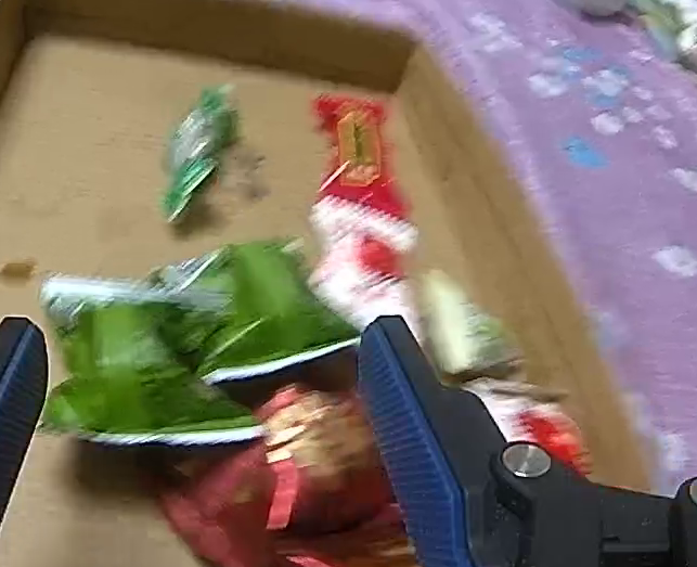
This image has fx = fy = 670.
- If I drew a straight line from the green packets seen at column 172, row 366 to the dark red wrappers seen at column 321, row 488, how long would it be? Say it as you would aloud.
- Four centimetres
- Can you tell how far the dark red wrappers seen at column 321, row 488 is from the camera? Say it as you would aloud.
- Fourteen centimetres
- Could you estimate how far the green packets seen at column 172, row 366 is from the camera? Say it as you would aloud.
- Fifteen centimetres
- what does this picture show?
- an open gripper over a cardboard box with colorful wrapped packets in it, set on a purple flowery cloth.
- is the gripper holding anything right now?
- no, it looks open and doesn't seem to be holding anything.
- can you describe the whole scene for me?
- a shallow cardboard box holds a bunch of wrapped snacks or candies in shiny green, red and white packaging. the box sits on a purple cloth with white and blue flower shapes. two gripper fingers with blue pads reach in from the bottom of the picture, and the image is a bit blurry.
